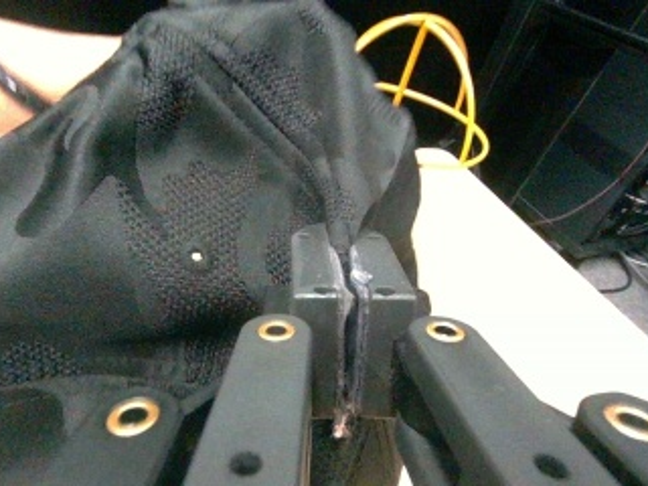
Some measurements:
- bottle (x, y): bottle not visible
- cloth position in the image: x=167, y=221
